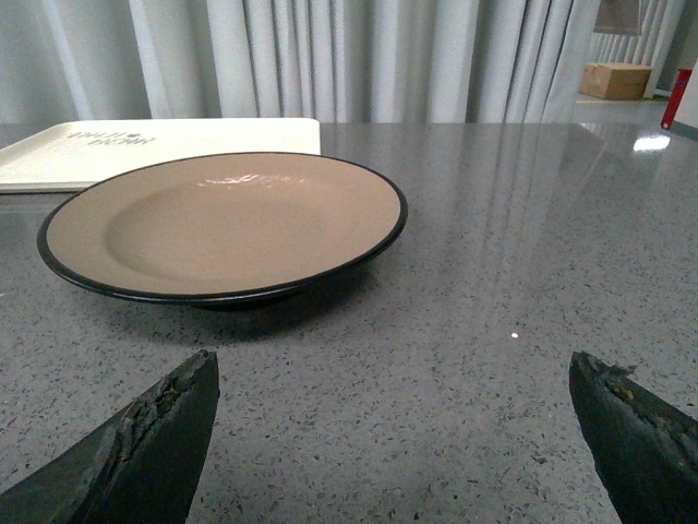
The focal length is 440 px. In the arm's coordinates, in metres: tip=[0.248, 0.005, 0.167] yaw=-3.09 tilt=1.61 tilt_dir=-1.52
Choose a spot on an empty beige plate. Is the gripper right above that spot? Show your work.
Empty beige plate: at (217, 224)
Going straight down, the gripper lands: below the picture
Error right in the picture: about -0.111 m
Error up in the picture: about 0.227 m
Picture right, in the arm's axes = (cos(yaw), sin(yaw)) = (cos(-3.09), sin(-3.09)) = (-0.999, -0.052)
Picture up, in the arm's axes = (-sin(yaw), cos(yaw)) = (0.052, -0.999)
Move = error right * picture right + error up * picture up = -0.111 * (-0.999, -0.052) + 0.227 * (0.052, -0.999) = (0.123, -0.221) m
Target = tip + move = (0.248, 0.005) + (0.123, -0.221) = (0.371, -0.216) m
Distance to move = sqrt(0.123^2 + (-0.221)^2) = 0.253 m
Lined up (within 0.02 m)? 0.253 >= 0.02, so no
